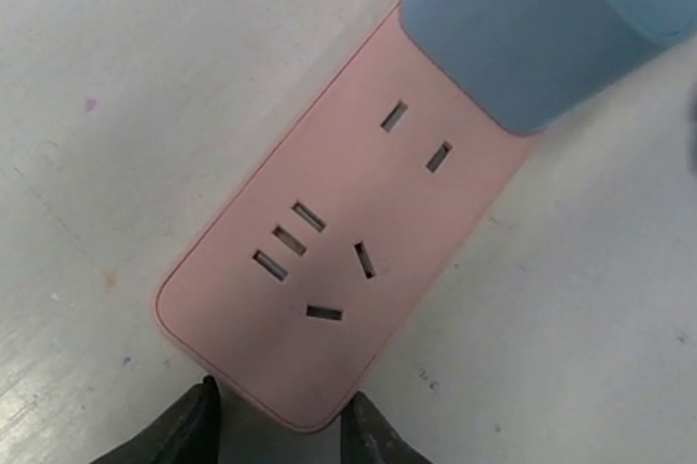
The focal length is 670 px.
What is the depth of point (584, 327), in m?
0.18
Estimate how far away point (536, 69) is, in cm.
12.5
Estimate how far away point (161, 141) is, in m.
0.16
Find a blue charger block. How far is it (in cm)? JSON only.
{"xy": [535, 5], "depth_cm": 11.4}
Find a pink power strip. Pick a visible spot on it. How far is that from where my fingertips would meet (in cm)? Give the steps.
Where the fingertips would meet: pixel (279, 402), depth ≈ 14.9 cm
Pink power strip: pixel (314, 266), depth ≈ 13.3 cm
Ahead = object depth - fingertip depth = 13.3 - 14.9 = -1.6 cm
Right of the fingertips ≈ 0.8 cm
Down from the fingertips ≈ -2.9 cm
Straight-line distance = sqrt(ahead^2 + right^2 + down^2) = sqrt((-1.6)^2 + 0.8^2 + (-2.9)^2) = 3.4 cm
